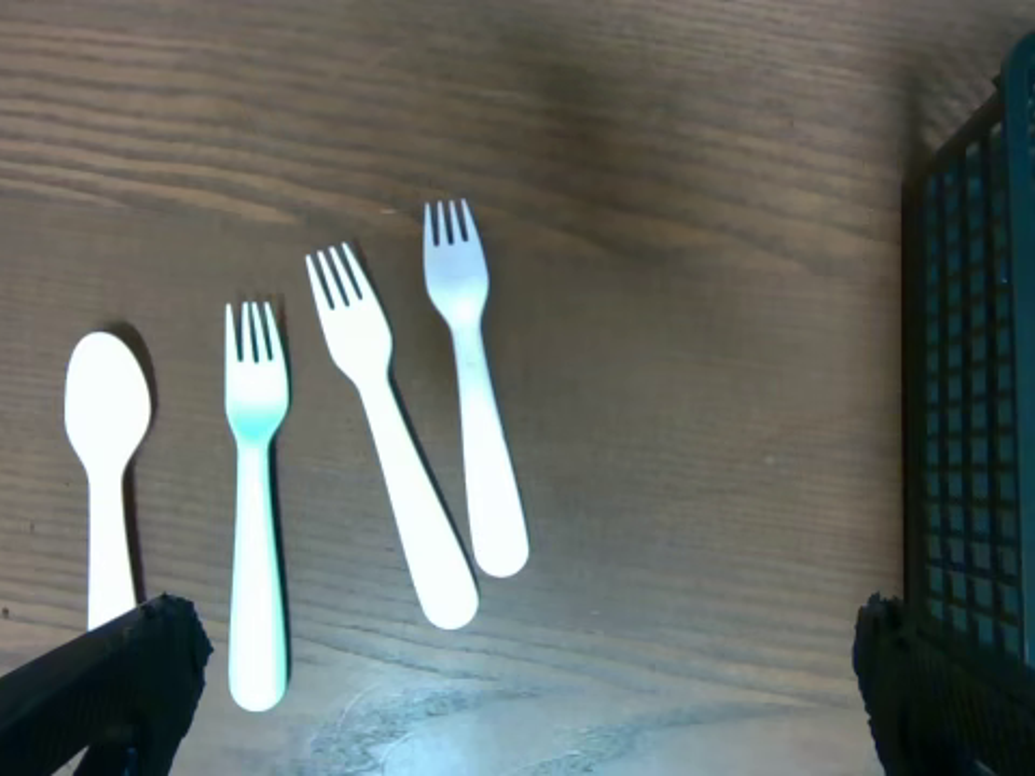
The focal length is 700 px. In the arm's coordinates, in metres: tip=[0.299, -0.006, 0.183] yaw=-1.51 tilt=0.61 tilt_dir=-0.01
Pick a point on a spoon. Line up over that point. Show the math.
Spoon: pixel (108, 389)
Where the gripper would land: (498, 542)
Gap right in the image: about -0.160 m
Gap up in the image: about 0.060 m
Image right, in the arm's axes = (cos(yaw), sin(yaw)) = (cos(-1.51), sin(-1.51)) = (0.061, -0.998)
Image up, in the arm's axes = (-sin(yaw), cos(yaw)) = (0.998, 0.061)
Move = gap right * image right + gap up * image up = -0.160 * (0.061, -0.998) + 0.060 * (0.998, 0.061) = (0.050, 0.163) m
Target = tip + move = (0.299, -0.006) + (0.050, 0.163) = (0.349, 0.157) m
Distance to move = sqrt(0.050^2 + 0.163^2) = 0.170 m
Lined up to begin with (within 0.02 m)? 0.170 >= 0.02, so no
